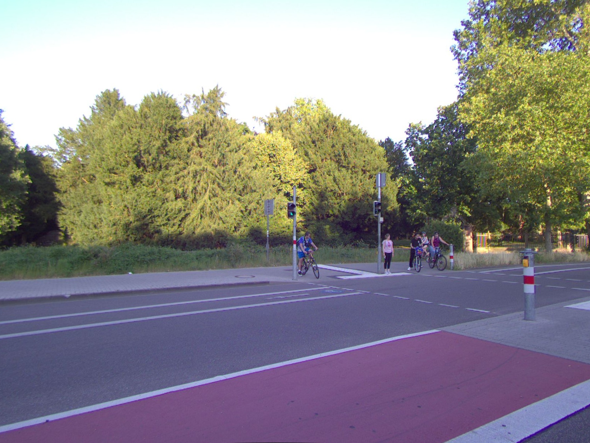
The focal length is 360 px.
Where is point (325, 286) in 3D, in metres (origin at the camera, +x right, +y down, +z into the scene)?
(0.92, 1.88, 10.97)

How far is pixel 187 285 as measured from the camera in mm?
11247

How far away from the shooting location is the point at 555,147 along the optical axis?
23.5 meters

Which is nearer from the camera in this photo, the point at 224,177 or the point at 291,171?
the point at 224,177

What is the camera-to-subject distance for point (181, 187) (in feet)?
117

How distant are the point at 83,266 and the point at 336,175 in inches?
1099

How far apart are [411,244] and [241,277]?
29.3 ft

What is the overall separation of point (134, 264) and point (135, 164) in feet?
78.2

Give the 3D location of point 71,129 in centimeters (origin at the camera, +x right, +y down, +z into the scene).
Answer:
(-2530, -997, 3997)

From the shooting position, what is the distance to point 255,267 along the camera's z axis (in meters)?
16.6

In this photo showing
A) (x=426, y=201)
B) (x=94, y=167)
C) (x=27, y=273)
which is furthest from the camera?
(x=426, y=201)

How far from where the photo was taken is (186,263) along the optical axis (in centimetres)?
1630

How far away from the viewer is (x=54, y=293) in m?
9.30

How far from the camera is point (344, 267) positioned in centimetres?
1725

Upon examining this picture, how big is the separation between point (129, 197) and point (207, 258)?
15806mm

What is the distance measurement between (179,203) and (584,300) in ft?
101

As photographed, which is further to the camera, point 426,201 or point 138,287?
point 426,201

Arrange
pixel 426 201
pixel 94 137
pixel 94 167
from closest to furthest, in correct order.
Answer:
pixel 94 167 < pixel 94 137 < pixel 426 201

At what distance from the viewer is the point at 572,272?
15.5m

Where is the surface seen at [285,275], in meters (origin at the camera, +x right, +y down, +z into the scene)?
(-0.37, 2.01, 14.03)

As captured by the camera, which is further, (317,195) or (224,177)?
(317,195)

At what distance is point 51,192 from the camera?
43.3 meters

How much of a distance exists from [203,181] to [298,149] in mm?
13679
